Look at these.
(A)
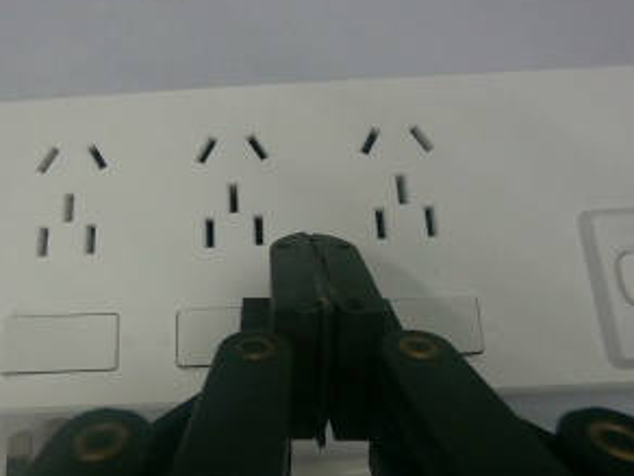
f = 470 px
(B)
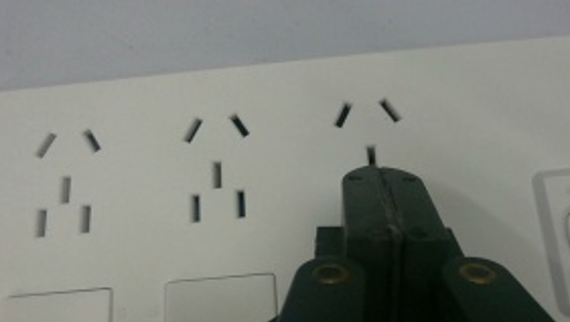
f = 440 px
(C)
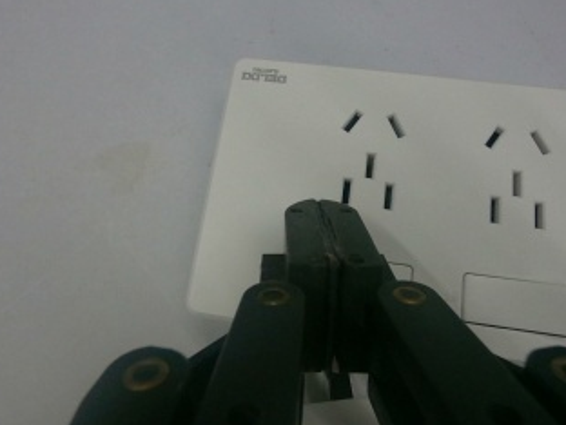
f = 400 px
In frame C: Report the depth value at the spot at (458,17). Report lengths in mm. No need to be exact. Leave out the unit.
162
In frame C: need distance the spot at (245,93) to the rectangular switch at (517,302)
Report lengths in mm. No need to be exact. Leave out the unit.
105
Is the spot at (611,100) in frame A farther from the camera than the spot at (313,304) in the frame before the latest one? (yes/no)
yes
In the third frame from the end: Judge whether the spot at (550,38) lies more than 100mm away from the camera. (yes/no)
yes
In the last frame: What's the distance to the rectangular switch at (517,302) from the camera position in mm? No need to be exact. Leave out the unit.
111
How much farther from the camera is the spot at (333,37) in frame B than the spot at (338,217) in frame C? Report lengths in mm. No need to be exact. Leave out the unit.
75
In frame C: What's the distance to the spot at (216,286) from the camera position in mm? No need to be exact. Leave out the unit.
118
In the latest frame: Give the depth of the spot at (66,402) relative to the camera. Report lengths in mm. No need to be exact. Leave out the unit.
136
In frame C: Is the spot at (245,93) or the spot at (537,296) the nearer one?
spot at (537,296)
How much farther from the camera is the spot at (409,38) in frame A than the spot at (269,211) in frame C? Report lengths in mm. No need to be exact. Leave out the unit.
48
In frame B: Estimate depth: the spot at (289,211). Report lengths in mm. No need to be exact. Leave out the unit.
123
